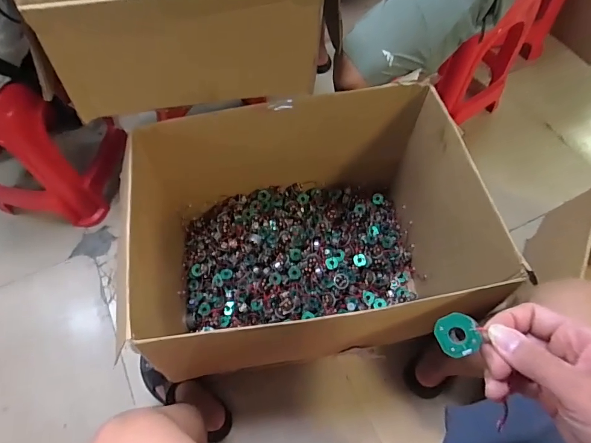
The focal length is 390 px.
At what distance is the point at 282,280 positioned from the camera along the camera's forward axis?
99.8 cm

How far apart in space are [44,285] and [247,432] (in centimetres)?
69.1

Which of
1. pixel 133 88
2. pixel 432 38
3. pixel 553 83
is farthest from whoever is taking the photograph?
pixel 553 83

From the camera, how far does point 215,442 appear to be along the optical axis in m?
0.902

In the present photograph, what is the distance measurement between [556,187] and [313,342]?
104.8 centimetres

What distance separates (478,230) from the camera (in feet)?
2.472

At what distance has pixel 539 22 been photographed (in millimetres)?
1356

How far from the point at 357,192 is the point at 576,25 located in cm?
96.3

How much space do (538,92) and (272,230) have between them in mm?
1067

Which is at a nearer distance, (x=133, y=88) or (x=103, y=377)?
(x=133, y=88)

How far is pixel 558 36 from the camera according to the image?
1.376 metres

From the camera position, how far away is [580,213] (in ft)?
2.991

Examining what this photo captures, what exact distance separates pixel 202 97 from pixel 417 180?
0.540 meters

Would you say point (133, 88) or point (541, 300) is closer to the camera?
point (541, 300)

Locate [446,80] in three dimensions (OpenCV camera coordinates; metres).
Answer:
(0.427, -0.401, 1.124)

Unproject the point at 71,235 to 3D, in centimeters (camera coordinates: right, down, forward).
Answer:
(-68.1, 4.1, 114.1)

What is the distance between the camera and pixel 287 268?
100.6 cm

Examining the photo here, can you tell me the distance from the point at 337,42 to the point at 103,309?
901 mm

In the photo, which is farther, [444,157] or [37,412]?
[37,412]

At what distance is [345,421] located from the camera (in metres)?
0.969

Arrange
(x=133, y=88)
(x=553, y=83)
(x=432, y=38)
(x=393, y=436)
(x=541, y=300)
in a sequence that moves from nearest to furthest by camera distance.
(x=541, y=300), (x=133, y=88), (x=432, y=38), (x=393, y=436), (x=553, y=83)

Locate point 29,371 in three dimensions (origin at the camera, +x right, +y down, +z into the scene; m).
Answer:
(-0.700, 0.395, 0.989)

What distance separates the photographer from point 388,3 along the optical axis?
78.3 centimetres
